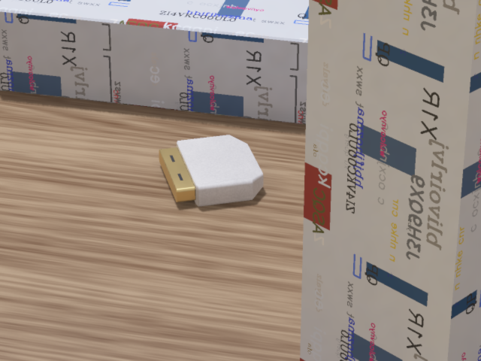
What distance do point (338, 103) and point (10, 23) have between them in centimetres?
26.7

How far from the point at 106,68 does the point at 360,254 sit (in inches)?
9.57

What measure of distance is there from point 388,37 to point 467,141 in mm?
35

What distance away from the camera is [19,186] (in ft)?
2.07

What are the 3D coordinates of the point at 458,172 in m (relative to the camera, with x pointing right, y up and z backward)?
(0.059, 0.002, -0.431)

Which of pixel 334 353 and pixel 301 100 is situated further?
pixel 301 100

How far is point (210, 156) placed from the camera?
0.63 meters

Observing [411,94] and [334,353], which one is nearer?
[411,94]

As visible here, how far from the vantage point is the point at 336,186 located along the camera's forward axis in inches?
18.46

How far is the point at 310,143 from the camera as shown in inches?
18.52

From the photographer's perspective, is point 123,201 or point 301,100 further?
point 301,100

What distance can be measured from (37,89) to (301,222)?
155 mm

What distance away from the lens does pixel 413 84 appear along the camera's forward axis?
0.43 metres

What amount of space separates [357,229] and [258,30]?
0.21m

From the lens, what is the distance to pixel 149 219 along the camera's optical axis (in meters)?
0.61

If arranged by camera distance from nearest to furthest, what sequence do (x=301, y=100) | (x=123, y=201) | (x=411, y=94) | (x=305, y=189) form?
(x=411, y=94) → (x=305, y=189) → (x=123, y=201) → (x=301, y=100)

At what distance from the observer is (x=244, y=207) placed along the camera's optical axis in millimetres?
618

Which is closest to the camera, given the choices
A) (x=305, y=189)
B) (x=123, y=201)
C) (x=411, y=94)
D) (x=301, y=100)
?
(x=411, y=94)

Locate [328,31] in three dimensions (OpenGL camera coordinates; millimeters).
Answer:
(25, 42, -448)

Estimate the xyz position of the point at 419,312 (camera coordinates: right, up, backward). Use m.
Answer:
(0.052, -0.038, -0.462)

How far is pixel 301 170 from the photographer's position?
2.109ft

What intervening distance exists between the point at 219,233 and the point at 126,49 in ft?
0.38

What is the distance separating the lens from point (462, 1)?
1.339 feet
